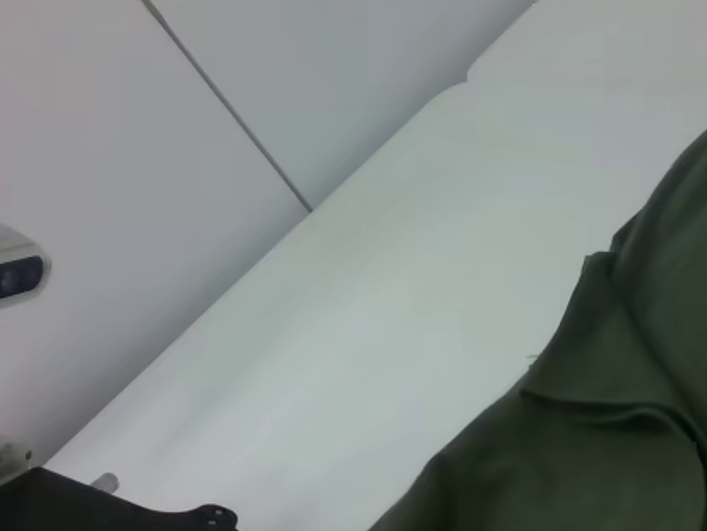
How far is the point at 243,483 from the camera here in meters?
0.572

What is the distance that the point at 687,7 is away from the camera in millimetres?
680

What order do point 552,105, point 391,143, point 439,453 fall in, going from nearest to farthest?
point 439,453
point 552,105
point 391,143

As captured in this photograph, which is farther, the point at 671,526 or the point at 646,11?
the point at 646,11

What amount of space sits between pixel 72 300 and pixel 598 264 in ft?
1.417

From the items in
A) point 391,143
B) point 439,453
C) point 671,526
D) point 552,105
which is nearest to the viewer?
point 671,526

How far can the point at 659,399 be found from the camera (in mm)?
403

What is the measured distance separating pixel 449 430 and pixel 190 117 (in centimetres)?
38.0

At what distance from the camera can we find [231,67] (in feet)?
2.565

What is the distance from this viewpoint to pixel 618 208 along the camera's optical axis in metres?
0.550

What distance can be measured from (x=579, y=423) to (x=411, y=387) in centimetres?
12.7

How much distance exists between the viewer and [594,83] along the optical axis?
681 mm

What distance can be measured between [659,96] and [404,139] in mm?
239

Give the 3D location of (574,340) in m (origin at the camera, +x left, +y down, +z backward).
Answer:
(-0.098, 0.033, -0.458)

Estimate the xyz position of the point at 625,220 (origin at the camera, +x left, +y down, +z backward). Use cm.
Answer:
(-14.1, -2.4, -53.8)

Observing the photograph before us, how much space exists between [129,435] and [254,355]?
0.107 metres

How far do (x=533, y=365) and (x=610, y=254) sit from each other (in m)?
0.076

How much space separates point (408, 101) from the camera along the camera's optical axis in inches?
33.54

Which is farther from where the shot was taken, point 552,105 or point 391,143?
point 391,143

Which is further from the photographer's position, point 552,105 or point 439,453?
point 552,105

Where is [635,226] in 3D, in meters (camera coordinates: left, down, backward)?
(-0.137, -0.019, -0.503)

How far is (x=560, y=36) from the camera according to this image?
774mm

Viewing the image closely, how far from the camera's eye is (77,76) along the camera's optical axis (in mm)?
734
